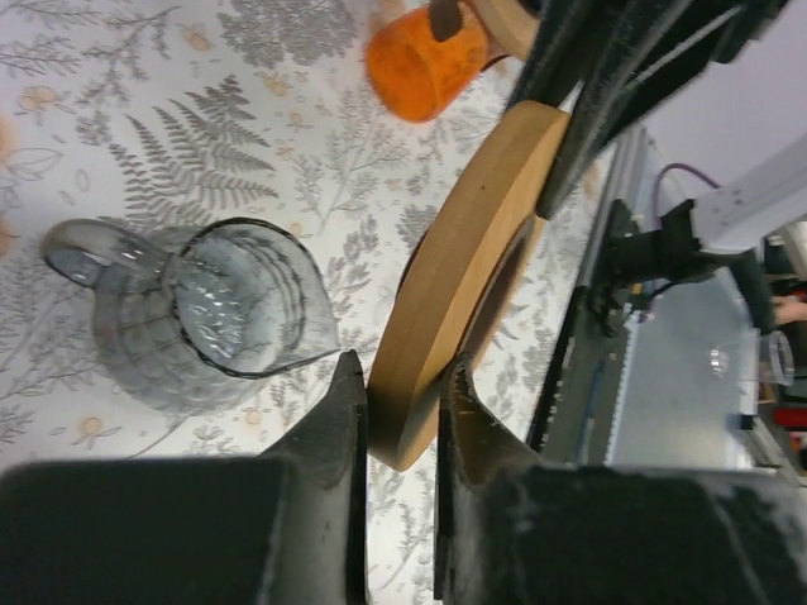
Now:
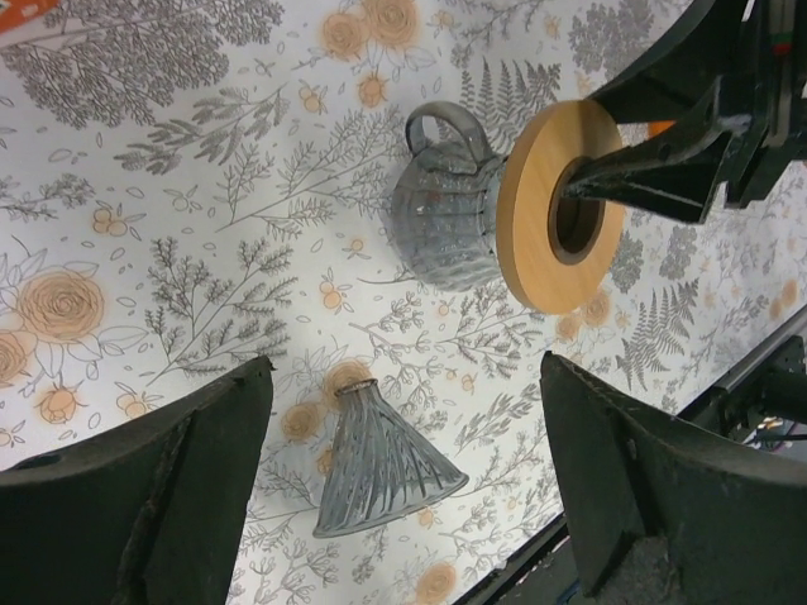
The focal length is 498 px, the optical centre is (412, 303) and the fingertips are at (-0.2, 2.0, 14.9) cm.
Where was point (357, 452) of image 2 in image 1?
out of view
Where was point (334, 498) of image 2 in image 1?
out of view
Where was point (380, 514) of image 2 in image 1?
out of view
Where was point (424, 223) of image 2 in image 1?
[148, 364]
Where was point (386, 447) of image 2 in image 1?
out of view
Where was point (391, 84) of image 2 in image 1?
[11, 213]
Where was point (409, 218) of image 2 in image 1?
[133, 364]
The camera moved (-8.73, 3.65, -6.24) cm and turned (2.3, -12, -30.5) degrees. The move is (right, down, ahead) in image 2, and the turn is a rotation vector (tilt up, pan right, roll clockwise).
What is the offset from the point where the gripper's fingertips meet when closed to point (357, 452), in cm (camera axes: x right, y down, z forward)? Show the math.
Same point in image 1: out of view, so can't triangulate
Estimated depth ≈ 31.2 cm
Right of the camera = (x − centre x) × depth / focal length = (357 − 412) × 31.2 / 498 = -3.4 cm
Down from the camera = (y − centre y) × depth / focal length = (452 − 303) × 31.2 / 498 = 9.3 cm
Offset = (right, down, depth) − fingertips = (-3.4, 9.3, 31.2) − (-0.2, 2.0, 14.9) = (-3.2, 7.3, 16.3) cm
Between the fingers? no
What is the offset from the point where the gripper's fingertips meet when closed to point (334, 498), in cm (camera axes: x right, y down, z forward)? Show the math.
Same point in image 1: out of view, so can't triangulate
Estimated depth ≈ 30.5 cm
Right of the camera = (x − centre x) × depth / focal length = (334 − 412) × 30.5 / 498 = -4.8 cm
Down from the camera = (y − centre y) × depth / focal length = (498 − 303) × 30.5 / 498 = 11.9 cm
Offset = (right, down, depth) − fingertips = (-4.8, 11.9, 30.5) − (-0.2, 2.0, 14.9) = (-4.6, 9.9, 15.6) cm
Between the fingers? no
